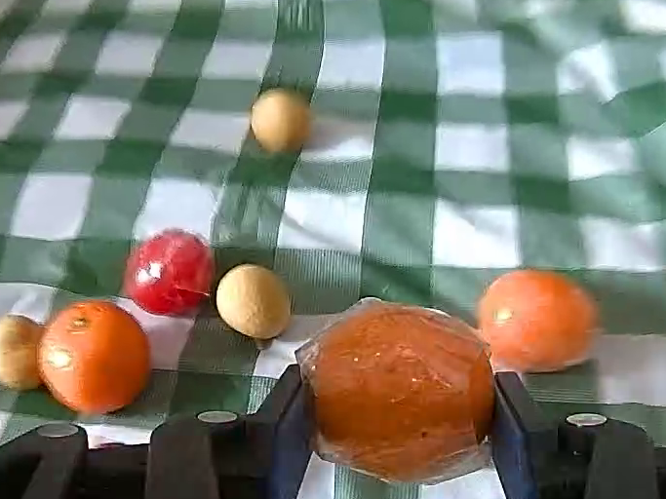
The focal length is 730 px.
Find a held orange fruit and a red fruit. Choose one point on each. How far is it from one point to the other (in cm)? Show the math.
Held orange fruit: pixel (404, 392), depth ~ 12.1 cm
Red fruit: pixel (170, 272), depth ~ 24.5 cm
Gap in the image plane ~ 8.3 cm
Depth gap = 24.5 - 12.1 = 12.4 cm
Distance = sqrt(gap in the image plane**2 + depth gap**2) = sqrt(8.3**2 + 12.4**2) = 14.9 cm
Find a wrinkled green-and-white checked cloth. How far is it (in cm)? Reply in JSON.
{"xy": [608, 109], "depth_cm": 33.6}
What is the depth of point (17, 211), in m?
0.279
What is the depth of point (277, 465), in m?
0.096
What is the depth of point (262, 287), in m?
0.243
